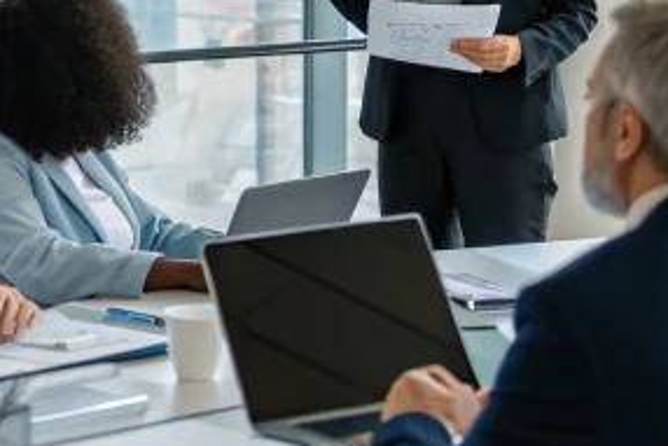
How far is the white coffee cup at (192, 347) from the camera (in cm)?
261.9
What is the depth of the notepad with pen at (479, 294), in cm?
312.1
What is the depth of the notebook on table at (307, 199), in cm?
312.7
